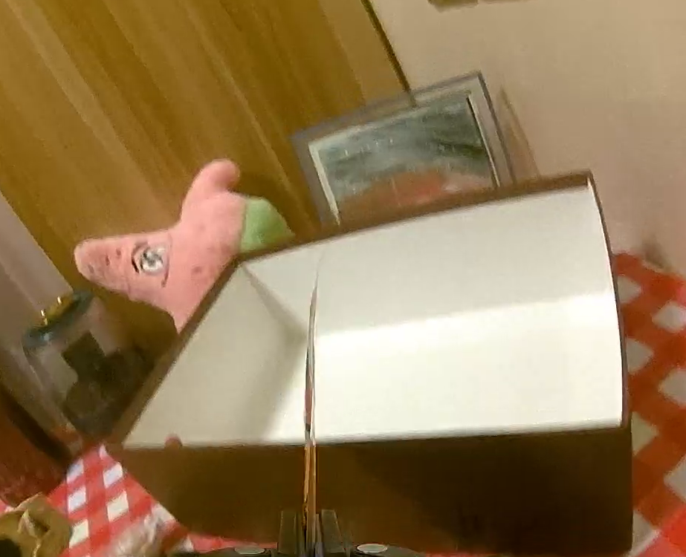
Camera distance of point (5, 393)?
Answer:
0.532 m
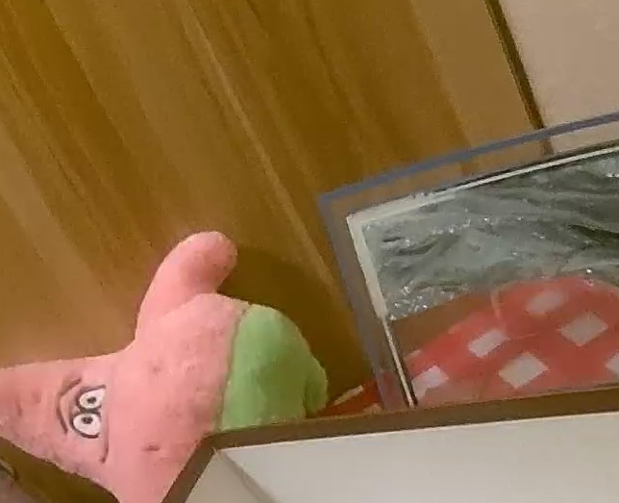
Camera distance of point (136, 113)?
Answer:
0.483 m
